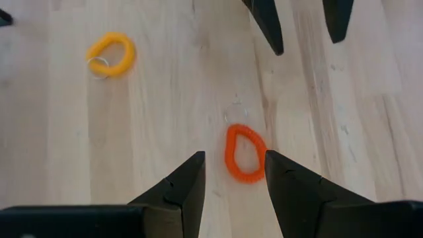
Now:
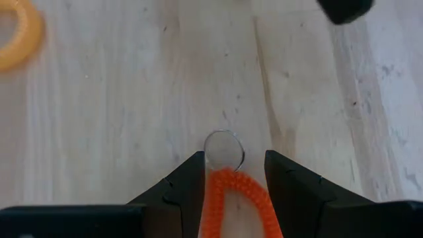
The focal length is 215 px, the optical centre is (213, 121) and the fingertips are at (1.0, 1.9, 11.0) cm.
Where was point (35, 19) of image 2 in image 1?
[131, 46]
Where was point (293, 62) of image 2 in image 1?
[276, 63]
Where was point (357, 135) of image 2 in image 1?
[314, 106]
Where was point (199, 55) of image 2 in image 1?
[221, 62]
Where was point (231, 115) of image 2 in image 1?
[240, 95]
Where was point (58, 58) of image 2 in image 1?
[143, 68]
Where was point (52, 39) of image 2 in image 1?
[139, 58]
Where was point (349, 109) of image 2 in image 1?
[310, 90]
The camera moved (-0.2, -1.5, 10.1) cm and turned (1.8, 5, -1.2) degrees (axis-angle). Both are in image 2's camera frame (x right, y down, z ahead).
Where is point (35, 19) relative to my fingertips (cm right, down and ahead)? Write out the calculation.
In image 1: (131, 46)
Lens distortion: small
Without the rotation = (131, 46) rotated by (-1.8, -5, 1.2) degrees = (111, 49)
Shift in x = 111 - 35 = 76 px
Pixels from centre = 111 - 213 = -102 px
Depth = (focal length × move right - pixels from centre × move ahead) / shift = (215 × (-0.2) - (-102) × 10.1) / 76 = (-43 - (-1030.2)) / 76 = 987.2 / 76 = 13.0 cm
Right of the camera = (x - centre x) × depth / focal length = (35 - 213) × 13.0 / 215 = -10.8 cm
Down from the camera = (y - centre y) × depth / focal length = (19 - 121) × 13.0 / 215 = -6.2 cm
From the fingertips = (right, down, depth) - fingertips = (-10.8, -6.2, 13.0) - (1.0, 1.9, 11.0) = (-11.8, -8.1, 2.0) cm
Between the fingers? no
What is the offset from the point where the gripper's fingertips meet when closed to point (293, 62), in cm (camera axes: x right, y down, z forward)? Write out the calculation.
In image 1: (276, 63)
Lens distortion: small
Without the rotation = (276, 63) rotated by (-1.8, -5, 1.2) degrees = (257, 72)
Shift in x = 257 - 293 = -36 px
Pixels from centre = 257 - 213 = 44 px
Depth = (focal length × move right - pixels from centre × move ahead) / shift = (215 × (-0.2) - 44 × 10.1) / (-36) = (-43 - 444.4) / (-36) = -487.4 / (-36) = 13.5 cm
Right of the camera = (x - centre x) × depth / focal length = (293 - 213) × 13.5 / 215 = 5.0 cm
Down from the camera = (y - centre y) × depth / focal length = (62 - 121) × 13.5 / 215 = -3.7 cm
From the fingertips = (right, down, depth) - fingertips = (5.0, -3.7, 13.5) - (1.0, 1.9, 11.0) = (4.0, -5.6, 2.5) cm
Between the fingers? no
